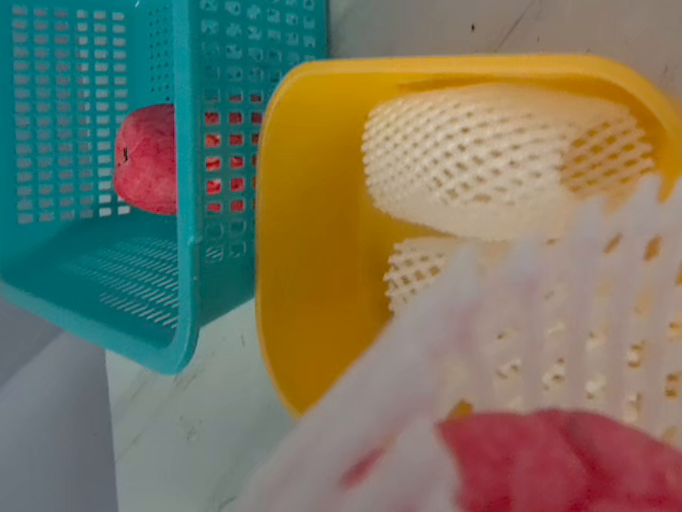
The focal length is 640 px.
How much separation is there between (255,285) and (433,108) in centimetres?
15.2

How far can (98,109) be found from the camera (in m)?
0.62

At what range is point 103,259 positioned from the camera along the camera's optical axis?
580 millimetres

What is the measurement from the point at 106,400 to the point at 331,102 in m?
0.58

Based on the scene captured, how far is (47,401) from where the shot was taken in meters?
0.80

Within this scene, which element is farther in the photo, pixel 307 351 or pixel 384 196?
pixel 307 351

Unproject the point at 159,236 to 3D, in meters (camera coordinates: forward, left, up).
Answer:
(0.603, 0.142, 0.022)

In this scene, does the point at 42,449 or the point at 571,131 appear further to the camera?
the point at 42,449

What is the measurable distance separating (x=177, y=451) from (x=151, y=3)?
36.0 centimetres

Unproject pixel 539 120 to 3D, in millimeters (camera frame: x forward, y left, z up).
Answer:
(208, -67, 43)

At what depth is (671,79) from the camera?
0.22 meters

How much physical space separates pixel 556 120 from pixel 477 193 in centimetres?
4.3

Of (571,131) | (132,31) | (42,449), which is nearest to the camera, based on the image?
(571,131)

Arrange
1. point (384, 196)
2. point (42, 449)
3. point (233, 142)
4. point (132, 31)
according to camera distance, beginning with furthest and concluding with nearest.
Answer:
point (42, 449)
point (132, 31)
point (233, 142)
point (384, 196)

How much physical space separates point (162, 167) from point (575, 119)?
1.062 ft

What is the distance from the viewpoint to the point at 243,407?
1.774 ft

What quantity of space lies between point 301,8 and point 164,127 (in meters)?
0.14

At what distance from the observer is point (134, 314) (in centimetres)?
43.1

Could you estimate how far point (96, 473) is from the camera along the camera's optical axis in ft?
2.69

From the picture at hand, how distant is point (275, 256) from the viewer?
14.19 inches

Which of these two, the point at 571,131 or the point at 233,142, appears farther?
the point at 233,142

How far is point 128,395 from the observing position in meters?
0.73

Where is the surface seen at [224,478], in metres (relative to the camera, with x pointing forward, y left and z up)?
(0.577, 0.078, -0.153)
